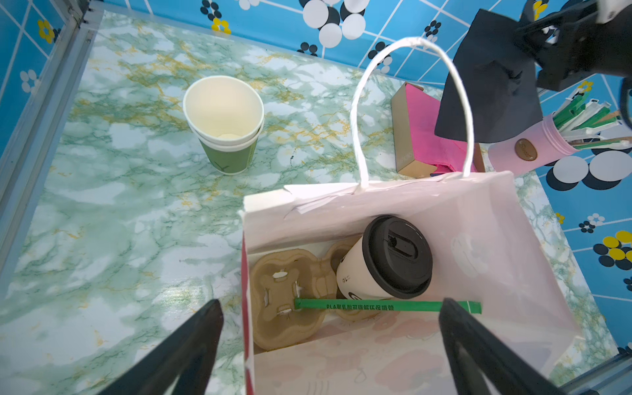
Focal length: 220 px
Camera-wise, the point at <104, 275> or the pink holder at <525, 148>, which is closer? point at <104, 275>
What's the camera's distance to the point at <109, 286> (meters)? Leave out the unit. 0.270
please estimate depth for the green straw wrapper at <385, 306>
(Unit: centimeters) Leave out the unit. 24.2
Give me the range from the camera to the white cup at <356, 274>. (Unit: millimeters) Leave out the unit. 263
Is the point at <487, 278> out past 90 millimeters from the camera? yes
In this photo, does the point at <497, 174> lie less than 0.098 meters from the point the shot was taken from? no
